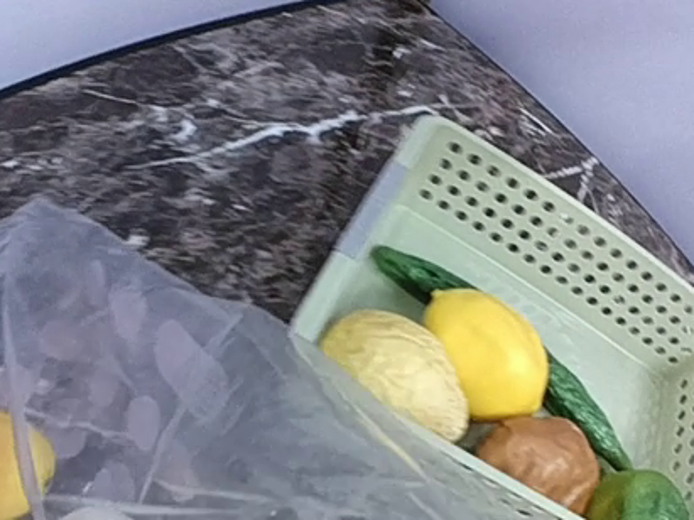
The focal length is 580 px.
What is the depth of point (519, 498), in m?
0.239
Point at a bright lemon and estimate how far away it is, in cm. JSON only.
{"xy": [483, 352], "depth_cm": 29.8}
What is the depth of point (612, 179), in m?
0.517
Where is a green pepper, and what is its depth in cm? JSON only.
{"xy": [639, 510], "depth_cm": 27.5}
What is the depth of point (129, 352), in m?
0.290
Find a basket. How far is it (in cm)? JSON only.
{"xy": [601, 267], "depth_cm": 36.3}
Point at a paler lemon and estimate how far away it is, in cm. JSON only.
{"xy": [397, 373], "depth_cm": 26.7}
